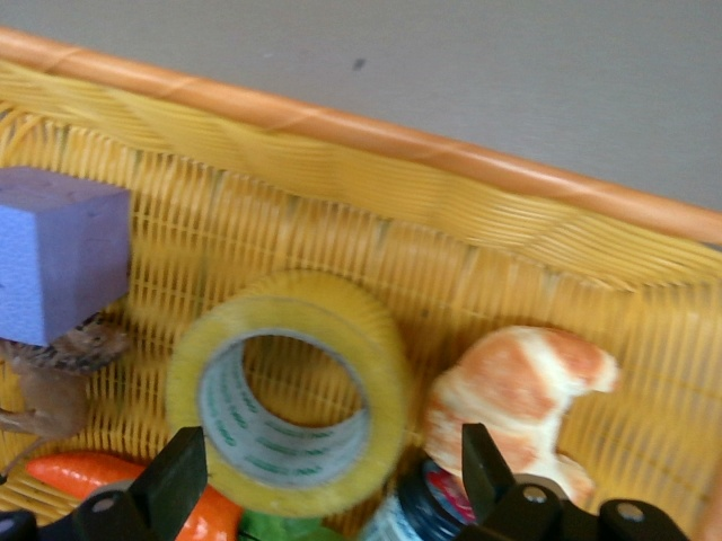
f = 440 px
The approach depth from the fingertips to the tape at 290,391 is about 8.2 centimeters.
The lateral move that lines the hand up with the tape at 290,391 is 3.0 centimeters to the left.
